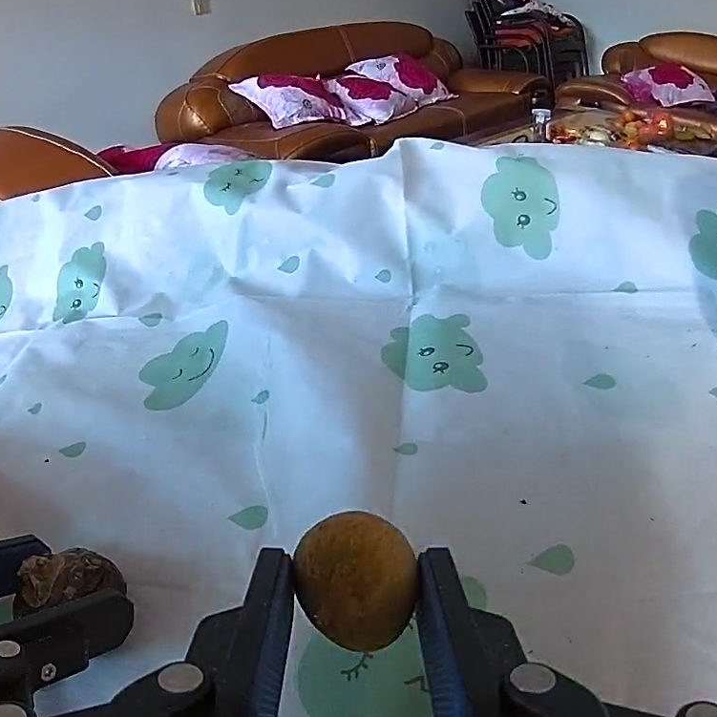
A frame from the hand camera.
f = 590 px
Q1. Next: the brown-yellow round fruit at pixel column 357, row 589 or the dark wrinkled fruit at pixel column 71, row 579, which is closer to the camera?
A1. the brown-yellow round fruit

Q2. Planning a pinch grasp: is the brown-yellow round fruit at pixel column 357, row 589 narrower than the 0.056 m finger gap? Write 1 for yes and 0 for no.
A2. 1

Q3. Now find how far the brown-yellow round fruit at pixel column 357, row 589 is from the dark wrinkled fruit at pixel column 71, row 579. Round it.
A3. Roughly 0.10 m in a straight line.

